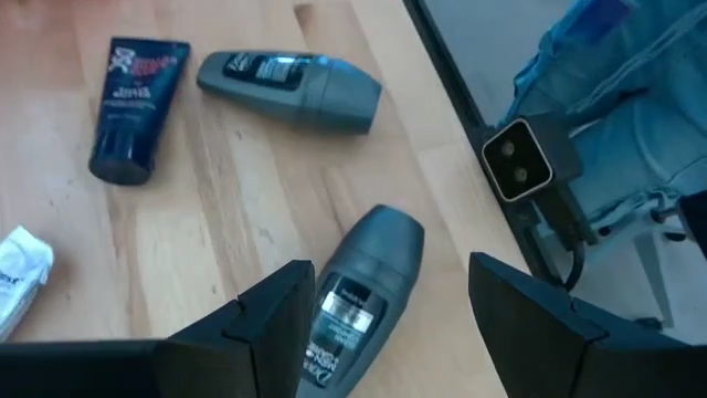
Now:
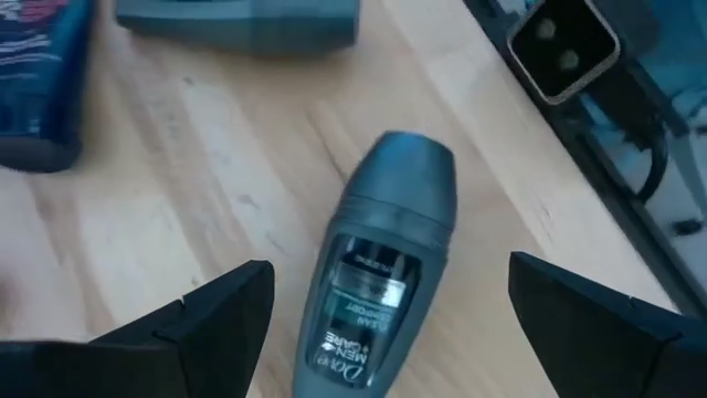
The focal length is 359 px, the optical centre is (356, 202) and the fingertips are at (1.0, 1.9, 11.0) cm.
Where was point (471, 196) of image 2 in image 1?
[433, 262]
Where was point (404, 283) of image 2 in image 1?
[373, 315]
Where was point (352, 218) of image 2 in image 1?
[344, 262]
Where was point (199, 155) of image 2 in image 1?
[236, 192]
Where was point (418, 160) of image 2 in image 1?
[398, 230]
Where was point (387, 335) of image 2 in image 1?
[354, 351]
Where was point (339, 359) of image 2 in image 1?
[315, 364]
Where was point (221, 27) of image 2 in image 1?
[274, 106]
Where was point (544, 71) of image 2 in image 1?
[503, 178]
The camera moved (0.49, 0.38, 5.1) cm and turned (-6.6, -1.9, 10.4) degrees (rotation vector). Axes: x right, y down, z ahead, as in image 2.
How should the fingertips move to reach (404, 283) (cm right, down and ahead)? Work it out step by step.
Same point in image 1: (373, 315)
Lens distortion: small
Corrected for the turn = (373, 315) rotated by (6.6, 1.9, -10.4) degrees = (400, 266)
Parallax in y = 266 - 283 = -17 px
Pixels from centre = 266 - 202 = 64 px
Depth = (focal length × move down - pixels from centre × move ahead) / parallax = (359 × 0.38 - 64 × 5.1) / (-17) = (136.42 - 326.4) / (-17) = -189.98 / (-17) = 11.2 cm
Right of the camera = (x - centre x) × depth / focal length = (404 - 356) × 11.2 / 359 = 1.5 cm
Down from the camera = (y - centre y) × depth / focal length = (283 - 202) × 11.2 / 359 = 2.5 cm
From the fingertips = (right, down, depth) - fingertips = (1.5, 2.5, 11.2) - (1.0, 1.9, 11.0) = (0.5, 0.6, 0.2) cm
Is that point where the fingertips would close? yes
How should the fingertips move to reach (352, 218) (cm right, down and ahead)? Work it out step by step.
Same point in image 1: (344, 262)
Lens distortion: small
Corrected for the turn = (344, 262) rotated by (6.6, 1.9, -10.4) degrees = (363, 220)
Parallax in x = 363 - 352 = 11 px
Pixels from centre = 363 - 356 = 7 px
Depth = (focal length × move right - pixels from centre × move ahead) / parallax = (359 × 0.49 - 7 × 5.1) / 11 = (175.91 - 35.7) / 11 = 140.21 / 11 = 12.7 cm
Right of the camera = (x - centre x) × depth / focal length = (352 - 356) × 12.7 / 359 = -0.1 cm
Down from the camera = (y - centre y) × depth / focal length = (218 - 202) × 12.7 / 359 = 0.6 cm
From the fingertips = (right, down, depth) - fingertips = (-0.1, 0.6, 12.7) - (1.0, 1.9, 11.0) = (-1.1, -1.3, 1.7) cm
Is that point where the fingertips would close? no
